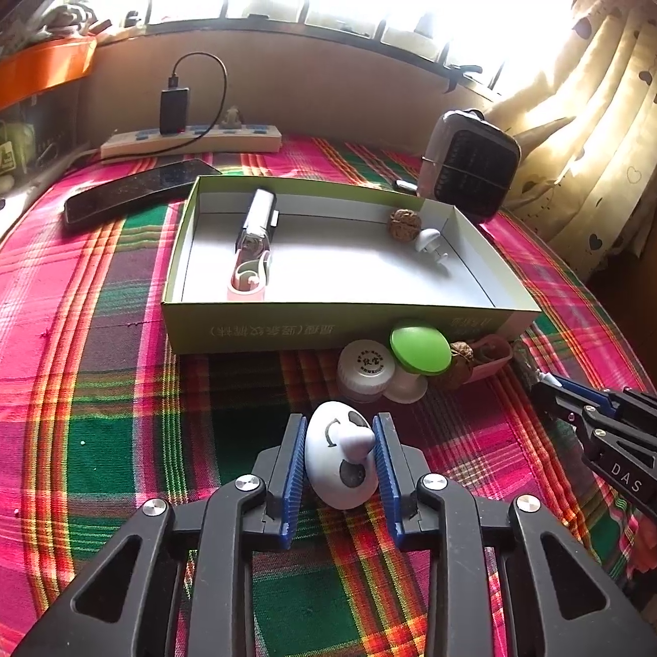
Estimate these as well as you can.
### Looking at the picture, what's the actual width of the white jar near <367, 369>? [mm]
26mm.

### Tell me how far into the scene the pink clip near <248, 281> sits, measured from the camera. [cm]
16.2cm.

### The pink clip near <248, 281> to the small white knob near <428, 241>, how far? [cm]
15.6cm.

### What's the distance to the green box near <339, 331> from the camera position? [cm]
15.4cm.

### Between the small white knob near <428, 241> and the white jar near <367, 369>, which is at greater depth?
The small white knob.

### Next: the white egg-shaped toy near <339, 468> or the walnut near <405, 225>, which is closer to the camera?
The white egg-shaped toy.

